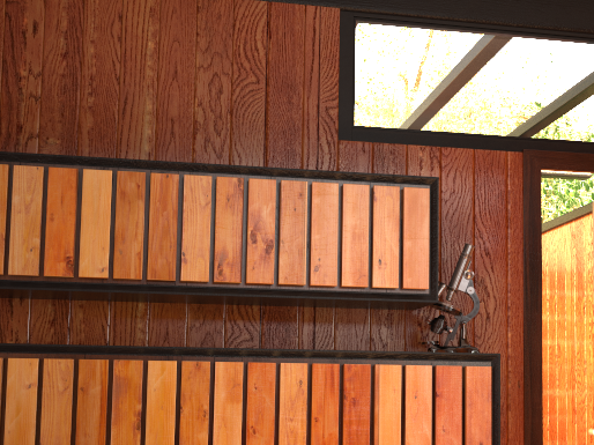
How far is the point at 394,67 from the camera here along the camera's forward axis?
11.6 feet

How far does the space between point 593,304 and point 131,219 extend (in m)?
2.49

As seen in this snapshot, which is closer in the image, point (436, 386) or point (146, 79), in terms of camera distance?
point (436, 386)

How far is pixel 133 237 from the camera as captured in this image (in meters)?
2.98

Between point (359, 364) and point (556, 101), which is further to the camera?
point (556, 101)

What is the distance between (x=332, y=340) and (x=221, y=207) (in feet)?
2.03

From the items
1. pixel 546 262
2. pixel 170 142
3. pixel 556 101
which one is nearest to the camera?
pixel 170 142

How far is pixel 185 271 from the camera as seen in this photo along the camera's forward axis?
2.99m

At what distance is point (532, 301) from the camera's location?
3437mm

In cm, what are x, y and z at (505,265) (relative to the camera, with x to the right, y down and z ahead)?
(71, 14, 345)

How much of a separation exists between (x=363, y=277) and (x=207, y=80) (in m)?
0.87

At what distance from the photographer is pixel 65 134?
3.33 m

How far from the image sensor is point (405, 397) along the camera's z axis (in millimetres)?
3023

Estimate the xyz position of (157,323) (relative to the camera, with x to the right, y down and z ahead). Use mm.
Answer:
(-437, 318, 3268)

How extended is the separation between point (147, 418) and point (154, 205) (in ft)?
2.00

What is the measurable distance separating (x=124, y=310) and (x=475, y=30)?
1.54 m

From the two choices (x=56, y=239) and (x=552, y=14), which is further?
(x=552, y=14)

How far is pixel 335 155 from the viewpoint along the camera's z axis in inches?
135

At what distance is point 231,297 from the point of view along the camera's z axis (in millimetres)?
3060

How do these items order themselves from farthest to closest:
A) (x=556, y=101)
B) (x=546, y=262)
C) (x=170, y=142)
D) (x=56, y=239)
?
(x=546, y=262) → (x=556, y=101) → (x=170, y=142) → (x=56, y=239)

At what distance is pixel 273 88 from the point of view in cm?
344

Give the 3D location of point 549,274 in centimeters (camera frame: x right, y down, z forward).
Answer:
(130, 27, 519)

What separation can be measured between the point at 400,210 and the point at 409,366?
0.48m
